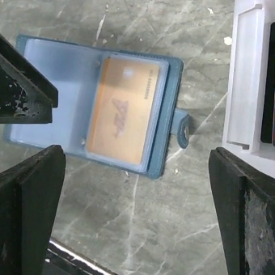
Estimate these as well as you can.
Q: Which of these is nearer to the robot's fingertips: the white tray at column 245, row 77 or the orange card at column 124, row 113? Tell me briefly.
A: That's the white tray.
